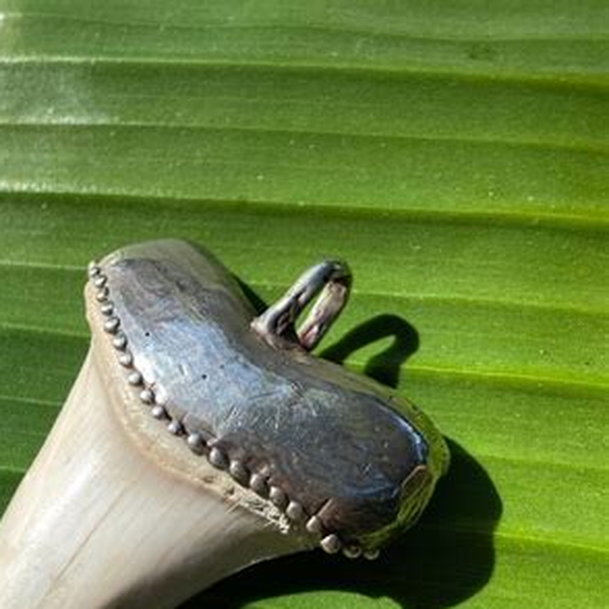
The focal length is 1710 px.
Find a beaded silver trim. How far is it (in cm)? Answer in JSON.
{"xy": [201, 440], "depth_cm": 13.2}
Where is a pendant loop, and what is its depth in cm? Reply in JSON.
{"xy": [299, 299], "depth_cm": 13.6}
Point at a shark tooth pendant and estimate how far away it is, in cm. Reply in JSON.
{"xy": [175, 481], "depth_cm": 13.5}
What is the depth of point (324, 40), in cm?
15.2
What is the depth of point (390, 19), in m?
0.152
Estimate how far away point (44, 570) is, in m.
0.137
